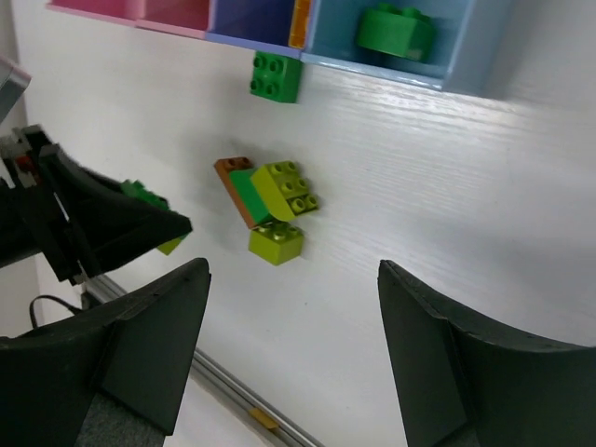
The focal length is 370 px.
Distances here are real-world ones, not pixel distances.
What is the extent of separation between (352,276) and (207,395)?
0.28 metres

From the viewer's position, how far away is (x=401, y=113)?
23.3cm

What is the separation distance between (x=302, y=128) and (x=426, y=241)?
0.12 m

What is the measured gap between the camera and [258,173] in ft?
0.91

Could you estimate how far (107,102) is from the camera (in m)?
0.44

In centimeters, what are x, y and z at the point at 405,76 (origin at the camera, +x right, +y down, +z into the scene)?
(4.2, -6.0, 15.3)

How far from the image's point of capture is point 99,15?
280 millimetres

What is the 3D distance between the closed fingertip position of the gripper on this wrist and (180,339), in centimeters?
5.1

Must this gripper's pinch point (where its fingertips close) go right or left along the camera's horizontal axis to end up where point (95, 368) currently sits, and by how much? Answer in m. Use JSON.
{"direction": "left", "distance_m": 0.036}

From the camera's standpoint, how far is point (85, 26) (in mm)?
438

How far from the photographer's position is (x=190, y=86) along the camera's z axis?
0.35 m

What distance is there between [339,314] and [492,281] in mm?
122

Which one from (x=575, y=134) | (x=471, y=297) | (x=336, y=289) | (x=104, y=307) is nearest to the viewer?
(x=104, y=307)

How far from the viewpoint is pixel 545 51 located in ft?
0.60

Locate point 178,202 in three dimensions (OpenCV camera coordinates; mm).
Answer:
(-140, -20, 398)

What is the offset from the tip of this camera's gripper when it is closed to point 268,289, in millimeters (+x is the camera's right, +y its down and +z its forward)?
(-29, 45, 193)

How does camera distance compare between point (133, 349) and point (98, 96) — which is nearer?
point (133, 349)

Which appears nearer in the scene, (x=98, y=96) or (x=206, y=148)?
(x=206, y=148)

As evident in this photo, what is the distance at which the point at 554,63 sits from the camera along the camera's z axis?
0.18 m

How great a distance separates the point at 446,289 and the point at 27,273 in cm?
79.2

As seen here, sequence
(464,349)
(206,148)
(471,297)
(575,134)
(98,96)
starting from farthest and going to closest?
(98,96) > (206,148) > (471,297) > (575,134) > (464,349)

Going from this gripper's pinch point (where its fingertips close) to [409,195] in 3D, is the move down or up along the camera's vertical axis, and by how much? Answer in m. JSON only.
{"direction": "up", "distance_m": 0.036}

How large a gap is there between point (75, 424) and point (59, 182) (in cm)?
20.7

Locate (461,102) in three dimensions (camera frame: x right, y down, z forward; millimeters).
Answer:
(90, -68, 211)

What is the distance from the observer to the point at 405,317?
0.11m

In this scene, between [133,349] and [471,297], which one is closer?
[133,349]

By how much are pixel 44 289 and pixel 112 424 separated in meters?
0.81
